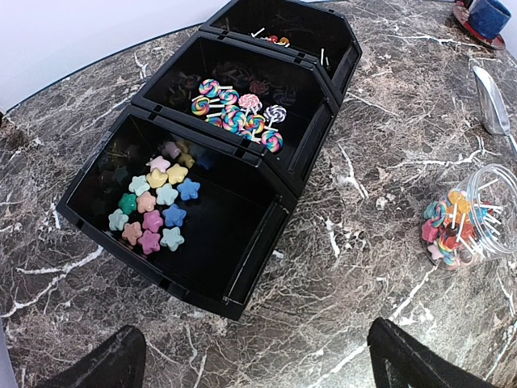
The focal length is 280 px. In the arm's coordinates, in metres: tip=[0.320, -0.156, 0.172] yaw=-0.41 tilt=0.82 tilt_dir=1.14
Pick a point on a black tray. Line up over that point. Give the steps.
Black tray: pixel (236, 222)
Going straight down, the gripper lands at: (254, 320)
Gap right in the image ~ -0.016 m
Gap up in the image ~ 0.095 m
Image right, in the arm's axes = (cos(yaw), sin(yaw)) = (cos(-0.41), sin(-0.41)) = (0.917, -0.399)
Image up, in the arm's axes = (-sin(yaw), cos(yaw)) = (0.399, 0.917)
Move = gap right * image right + gap up * image up = -0.016 * (0.917, -0.399) + 0.095 * (0.399, 0.917) = (0.023, 0.093) m
New position = tip + move = (0.320, -0.156) + (0.023, 0.093) = (0.343, -0.063) m
Length of the move = sqrt(0.023**2 + 0.093**2) = 0.096 m
Lined up already (within 0.02 m)? 0.096 >= 0.02, so no
